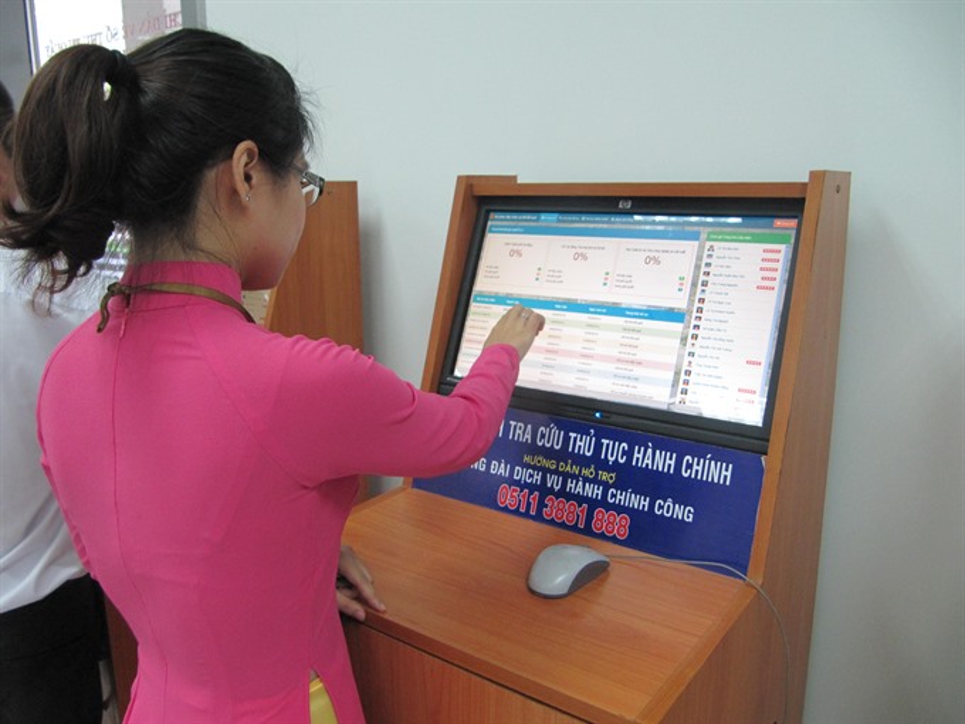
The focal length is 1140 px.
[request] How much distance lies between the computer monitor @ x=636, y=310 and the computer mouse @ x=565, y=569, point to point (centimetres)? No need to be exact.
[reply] 40cm.
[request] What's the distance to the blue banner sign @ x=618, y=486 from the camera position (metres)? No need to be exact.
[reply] 1.60m.
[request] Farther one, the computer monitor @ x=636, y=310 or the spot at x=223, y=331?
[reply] The computer monitor @ x=636, y=310.
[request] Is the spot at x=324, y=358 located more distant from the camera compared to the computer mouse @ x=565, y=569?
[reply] No.
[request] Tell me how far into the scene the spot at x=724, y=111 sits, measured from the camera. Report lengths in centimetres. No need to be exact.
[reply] 169cm.
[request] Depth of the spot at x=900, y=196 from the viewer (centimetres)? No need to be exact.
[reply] 157cm.
